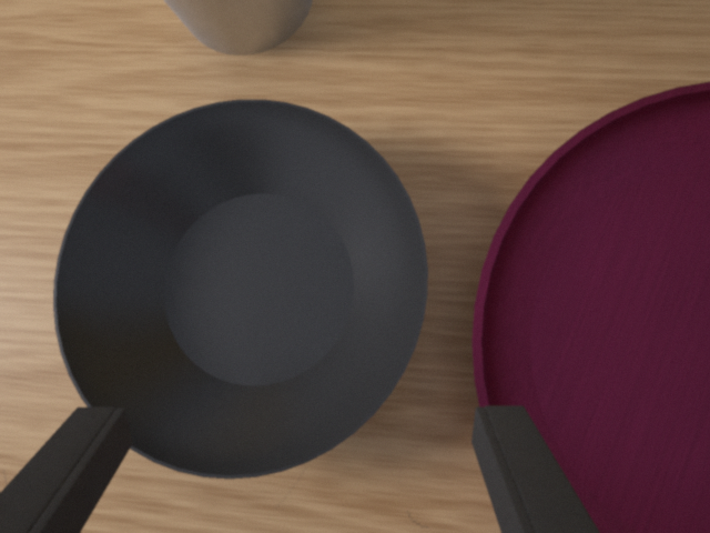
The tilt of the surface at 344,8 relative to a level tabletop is 0 deg.
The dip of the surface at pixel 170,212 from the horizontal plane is 41 deg.
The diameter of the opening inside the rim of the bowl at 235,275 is 5.0 inches.
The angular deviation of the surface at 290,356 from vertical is 90 deg.
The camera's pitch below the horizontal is 79 deg.
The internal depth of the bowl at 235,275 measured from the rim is 1.0 inches.
